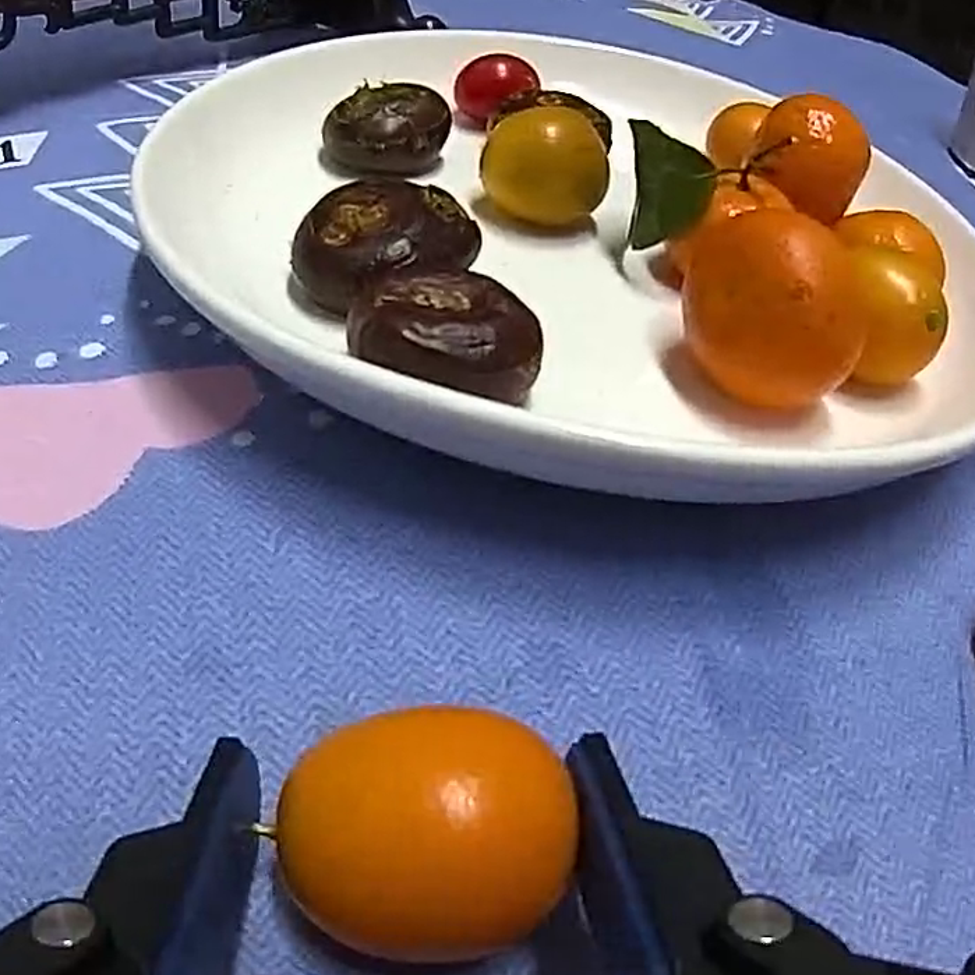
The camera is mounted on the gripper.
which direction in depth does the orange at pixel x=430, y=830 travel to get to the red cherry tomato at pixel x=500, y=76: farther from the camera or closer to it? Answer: farther
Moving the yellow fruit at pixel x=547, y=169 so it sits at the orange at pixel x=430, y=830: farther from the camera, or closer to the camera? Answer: closer
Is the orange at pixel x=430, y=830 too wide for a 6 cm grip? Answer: No
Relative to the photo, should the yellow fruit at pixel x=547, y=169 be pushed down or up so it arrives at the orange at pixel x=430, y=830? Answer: down
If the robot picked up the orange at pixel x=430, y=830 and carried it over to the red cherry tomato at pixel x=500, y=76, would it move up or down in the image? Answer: up
